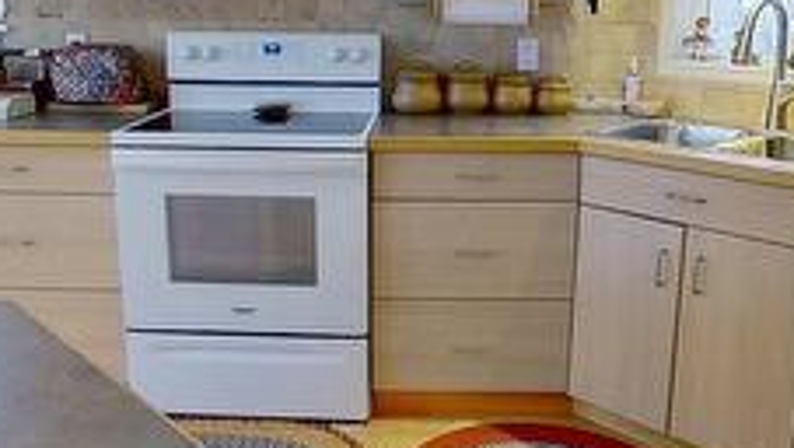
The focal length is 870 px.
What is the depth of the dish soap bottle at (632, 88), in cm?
301.6
